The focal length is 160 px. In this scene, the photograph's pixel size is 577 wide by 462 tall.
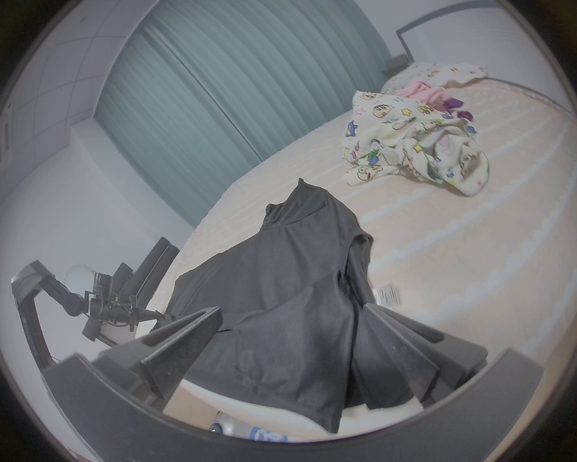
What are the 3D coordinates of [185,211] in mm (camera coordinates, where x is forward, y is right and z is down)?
(2188, -1621, -311)

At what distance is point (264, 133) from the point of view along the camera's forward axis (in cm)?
143.2

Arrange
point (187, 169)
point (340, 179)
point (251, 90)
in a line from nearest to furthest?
1. point (340, 179)
2. point (251, 90)
3. point (187, 169)

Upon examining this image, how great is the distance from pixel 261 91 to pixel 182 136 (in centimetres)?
105.5

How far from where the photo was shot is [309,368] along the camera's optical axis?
0.12 meters

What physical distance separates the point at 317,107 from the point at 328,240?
1569 millimetres

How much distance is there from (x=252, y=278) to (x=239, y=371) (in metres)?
0.14

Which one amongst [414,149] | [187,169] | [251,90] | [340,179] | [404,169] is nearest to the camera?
[414,149]

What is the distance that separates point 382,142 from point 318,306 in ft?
1.00

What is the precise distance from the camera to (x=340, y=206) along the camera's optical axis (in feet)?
0.82

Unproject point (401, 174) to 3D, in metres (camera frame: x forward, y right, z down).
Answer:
(0.230, 0.203, -0.101)

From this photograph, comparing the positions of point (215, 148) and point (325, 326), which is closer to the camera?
point (325, 326)

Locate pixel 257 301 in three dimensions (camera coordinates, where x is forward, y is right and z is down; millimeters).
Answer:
(214, -45, 103)

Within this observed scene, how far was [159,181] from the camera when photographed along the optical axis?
5.962 feet

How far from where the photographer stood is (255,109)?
127.5 cm

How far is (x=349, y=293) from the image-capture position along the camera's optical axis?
0.479 feet

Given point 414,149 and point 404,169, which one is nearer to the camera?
point 414,149

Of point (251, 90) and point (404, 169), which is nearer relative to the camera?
point (404, 169)

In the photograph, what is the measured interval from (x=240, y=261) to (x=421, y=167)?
36.6 cm

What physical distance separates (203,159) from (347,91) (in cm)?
172.5

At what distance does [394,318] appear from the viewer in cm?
6.4

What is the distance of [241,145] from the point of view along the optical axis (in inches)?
60.08

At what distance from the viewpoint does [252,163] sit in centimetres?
164.7
